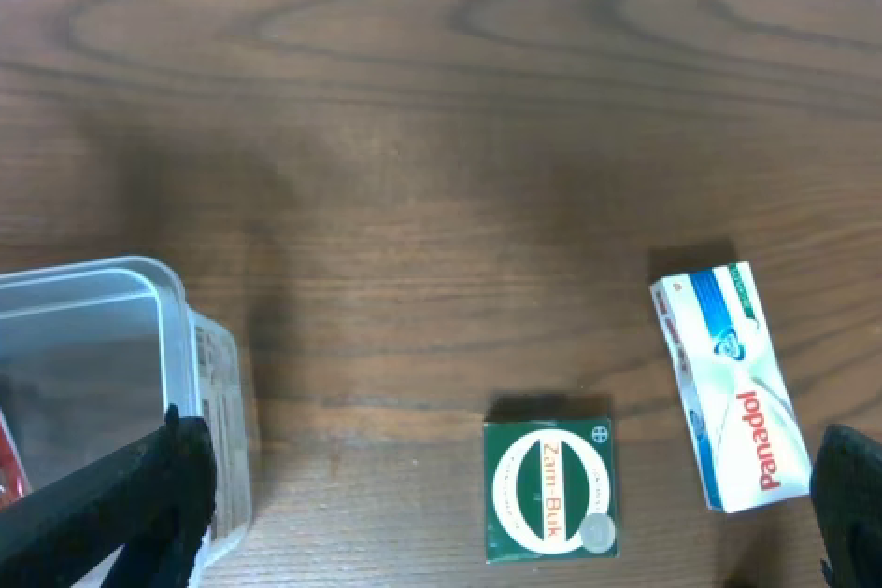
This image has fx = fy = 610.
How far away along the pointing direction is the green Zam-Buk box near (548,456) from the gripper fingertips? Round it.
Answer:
Looks like 15 cm.
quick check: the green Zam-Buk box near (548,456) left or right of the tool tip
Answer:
The green Zam-Buk box near (548,456)? right.
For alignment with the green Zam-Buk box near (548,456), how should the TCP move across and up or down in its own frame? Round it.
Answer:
Move the gripper 2 cm right and 14 cm down.
